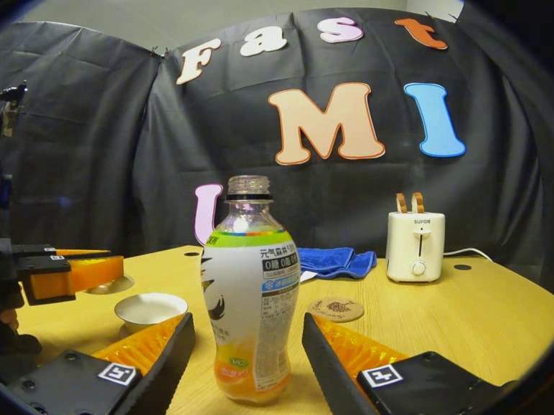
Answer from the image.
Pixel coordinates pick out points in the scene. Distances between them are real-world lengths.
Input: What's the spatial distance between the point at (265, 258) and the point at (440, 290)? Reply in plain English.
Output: The point at (265, 258) and the point at (440, 290) sit about 433 millimeters from each other.
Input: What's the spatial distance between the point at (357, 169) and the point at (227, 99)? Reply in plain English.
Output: The point at (357, 169) and the point at (227, 99) sit about 606 millimeters from each other.
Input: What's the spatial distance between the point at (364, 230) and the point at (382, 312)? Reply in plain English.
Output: The point at (364, 230) and the point at (382, 312) sit about 393 millimeters from each other.
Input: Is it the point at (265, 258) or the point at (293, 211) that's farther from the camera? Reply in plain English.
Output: Between the point at (265, 258) and the point at (293, 211), the object deeper in the scene is the point at (293, 211).
